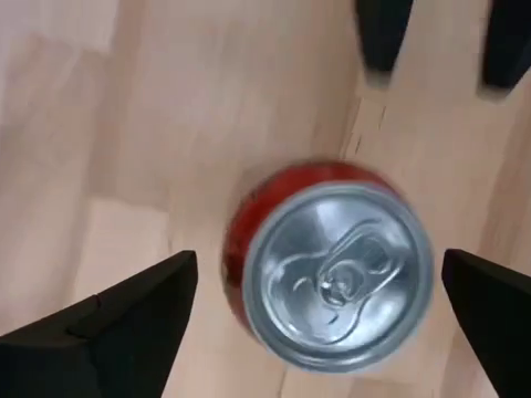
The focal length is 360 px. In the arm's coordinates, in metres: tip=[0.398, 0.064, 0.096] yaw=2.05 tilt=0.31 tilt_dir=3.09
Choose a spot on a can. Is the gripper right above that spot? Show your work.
Can: at (329, 258)
Spot straight below the gripper: (326, 262)
Offset right in the picture ~ -0.003 m
Offset up in the picture ~ 0.005 m
Picture right, in the arm's axes = (cos(yaw), sin(yaw)) = (cos(2.05), sin(2.05)) = (-0.461, 0.887)
Picture up, in the arm's axes = (-sin(yaw), cos(yaw)) = (-0.887, -0.461)
Move = offset right * picture right + offset up * picture up = -0.003 * (-0.461, 0.887) + 0.005 * (-0.887, -0.461) = (-0.003, -0.005) m
Goal = tip + move = (0.398, 0.064) + (-0.003, -0.005) = (0.395, 0.059) m
Length of the move = sqrt((-0.003)**2 + (-0.005)**2) = 0.006 m
Lined up (within 0.02 m)? 0.006 < 0.02, so yes
